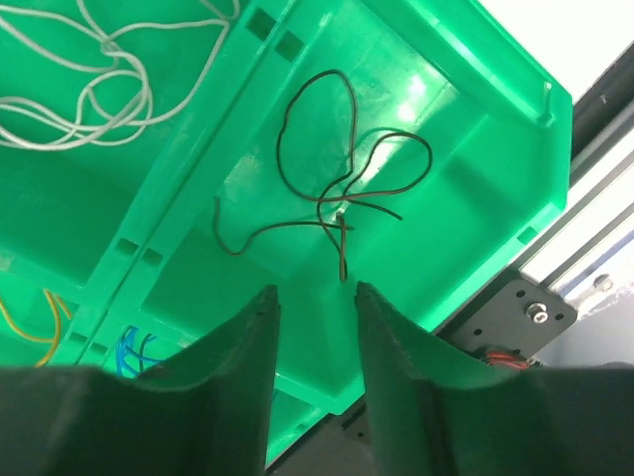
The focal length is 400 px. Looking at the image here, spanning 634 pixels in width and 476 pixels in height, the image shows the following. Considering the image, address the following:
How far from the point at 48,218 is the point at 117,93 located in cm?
6.9

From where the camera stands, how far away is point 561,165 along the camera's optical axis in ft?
0.512

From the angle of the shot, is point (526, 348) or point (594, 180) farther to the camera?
point (526, 348)

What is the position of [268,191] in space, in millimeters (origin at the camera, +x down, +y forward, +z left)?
(-25, 221, 27)

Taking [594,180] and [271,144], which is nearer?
[271,144]

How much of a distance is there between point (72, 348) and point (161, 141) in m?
0.105

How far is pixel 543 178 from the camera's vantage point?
0.155 m

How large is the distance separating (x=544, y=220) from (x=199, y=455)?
14.3cm

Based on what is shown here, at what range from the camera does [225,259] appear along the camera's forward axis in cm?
22.6

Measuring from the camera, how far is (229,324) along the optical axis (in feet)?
0.354

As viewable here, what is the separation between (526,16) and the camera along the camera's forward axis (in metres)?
0.185

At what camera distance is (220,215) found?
226mm

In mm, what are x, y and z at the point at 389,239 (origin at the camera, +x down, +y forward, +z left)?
(1, 226, -41)

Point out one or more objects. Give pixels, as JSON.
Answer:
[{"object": "black cable", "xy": [341, 225]}]

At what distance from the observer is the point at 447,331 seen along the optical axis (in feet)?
0.311

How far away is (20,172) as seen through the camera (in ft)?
0.577

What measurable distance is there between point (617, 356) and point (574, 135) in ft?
0.645

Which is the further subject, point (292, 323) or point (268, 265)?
point (268, 265)
